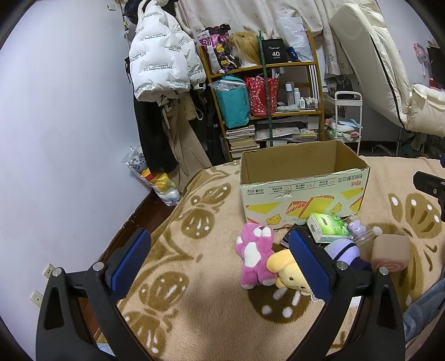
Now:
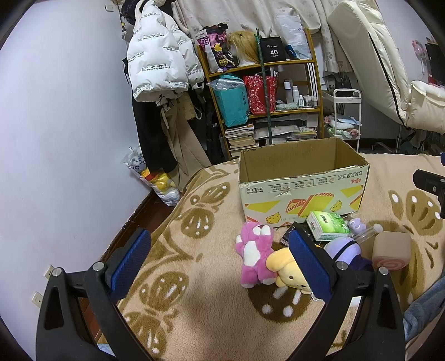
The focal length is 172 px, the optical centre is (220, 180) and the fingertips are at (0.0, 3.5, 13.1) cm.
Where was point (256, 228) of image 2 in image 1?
[256, 229]
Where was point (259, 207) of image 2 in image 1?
[260, 208]
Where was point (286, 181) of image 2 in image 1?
[287, 183]
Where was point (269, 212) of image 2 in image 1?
[269, 214]
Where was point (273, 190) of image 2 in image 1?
[274, 192]
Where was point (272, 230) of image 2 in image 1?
[272, 232]
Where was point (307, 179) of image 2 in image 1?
[308, 181]
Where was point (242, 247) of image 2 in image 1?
[242, 248]
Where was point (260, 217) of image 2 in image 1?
[261, 218]
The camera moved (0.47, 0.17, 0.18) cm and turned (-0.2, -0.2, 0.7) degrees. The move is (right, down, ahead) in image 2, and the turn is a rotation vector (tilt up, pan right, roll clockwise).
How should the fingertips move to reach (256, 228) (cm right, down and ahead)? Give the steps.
Same point in image 1: (256, 229)
Lens distortion: small
With the camera's turn undone = (256, 229) rotated by (0.2, 0.2, -0.7) degrees = (257, 228)
Shift in x = 257 - 256 = 1 px, too small to triangulate
Depth by eye ≈ 27.3 cm
Right of the camera ≈ 6.0 cm
Down from the camera ≈ 7.8 cm
Offset = (right, down, depth) - fingertips = (6.0, 7.8, 27.3) - (0.0, 3.5, 13.1) = (6.0, 4.3, 14.2) cm
Between the fingers? no
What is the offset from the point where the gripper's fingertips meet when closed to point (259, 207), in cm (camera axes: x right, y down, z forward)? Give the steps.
Same point in image 1: (260, 208)
Lens distortion: small
With the camera's turn undone = (260, 208) rotated by (0.2, 0.2, -0.7) degrees = (261, 207)
Shift in x = 261 - 259 = 2 px, too small to triangulate
Depth by eye ≈ 28.7 cm
Right of the camera ≈ 6.7 cm
Down from the camera ≈ 4.5 cm
Offset = (right, down, depth) - fingertips = (6.7, 4.5, 28.7) - (0.0, 3.5, 13.1) = (6.7, 1.0, 15.6) cm
Between the fingers? no
